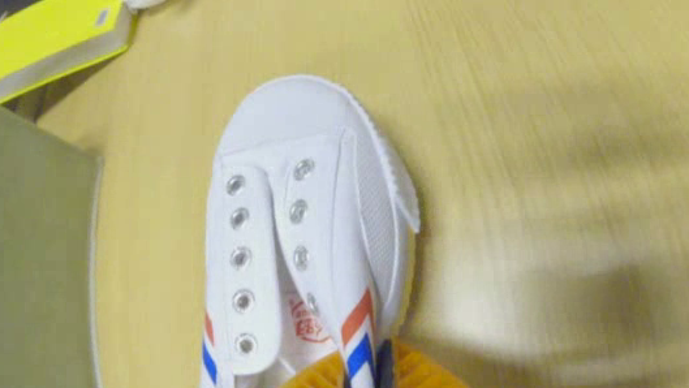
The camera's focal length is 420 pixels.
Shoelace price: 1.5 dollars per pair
Please tell me whether the spot at x=52, y=39 or the wooden table at x=671, y=128 is farther from the camera.
Depth comparison of the spot at x=52, y=39 and the wooden table at x=671, y=128: the farther is the spot at x=52, y=39.

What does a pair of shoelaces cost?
A pair of shoelaces costs 1.5 dollars.

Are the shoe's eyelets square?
No, the shoe's eyelets are round.

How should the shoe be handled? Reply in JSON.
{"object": "shoe", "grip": "gentle but firm", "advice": "Hold it by the side or heel and avoid crushing the soft fabric."}

How much distance separates the camera from the spot at pixel x=624, y=357 in mm? Roughly is fine.
From the look of it, the spot at pixel x=624, y=357 is 127mm from the camera.

What distance separates the spot at pixel x=668, y=233 from the camera in mm? Roughly is fine.
The range from the camera to the spot at pixel x=668, y=233 is 136mm.

Work out how far the white canvas shoe at x=302, y=219 is from the camera's viewpoint. In mm, please. Roughly is fine.
The image puts the white canvas shoe at x=302, y=219 at a depth of 145mm.

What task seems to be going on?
Handling or lacing a shoe

